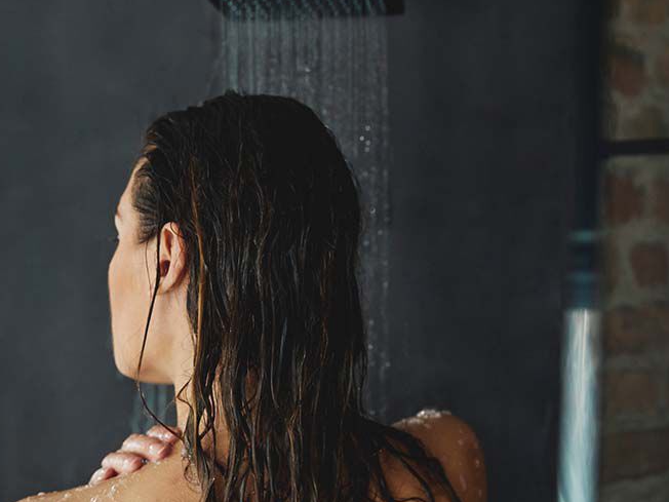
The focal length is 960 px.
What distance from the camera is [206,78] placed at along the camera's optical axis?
157 centimetres

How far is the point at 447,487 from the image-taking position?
3.38 ft

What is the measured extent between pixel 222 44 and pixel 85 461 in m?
0.73

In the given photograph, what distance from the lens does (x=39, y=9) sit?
160 cm

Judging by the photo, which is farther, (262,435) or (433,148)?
(433,148)

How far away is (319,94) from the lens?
1.47m

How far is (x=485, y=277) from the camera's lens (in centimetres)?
151

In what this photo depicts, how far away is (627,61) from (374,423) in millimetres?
451

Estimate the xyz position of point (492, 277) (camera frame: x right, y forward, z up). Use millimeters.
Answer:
(239, 1508, -42)

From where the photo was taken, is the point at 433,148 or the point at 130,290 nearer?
the point at 130,290

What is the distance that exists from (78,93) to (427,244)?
2.07 feet

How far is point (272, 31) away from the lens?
1494 mm

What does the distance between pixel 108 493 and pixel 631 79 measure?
2.17 ft

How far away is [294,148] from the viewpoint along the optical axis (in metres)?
0.92

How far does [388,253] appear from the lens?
1.52 meters

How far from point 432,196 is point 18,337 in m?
0.73

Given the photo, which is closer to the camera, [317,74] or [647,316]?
[647,316]

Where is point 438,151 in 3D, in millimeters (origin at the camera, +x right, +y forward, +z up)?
(158, 1518, 153)

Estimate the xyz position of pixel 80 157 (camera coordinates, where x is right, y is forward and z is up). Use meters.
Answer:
(-0.43, 1.59, 0.16)

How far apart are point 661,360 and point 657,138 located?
22cm

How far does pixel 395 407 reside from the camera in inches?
59.8
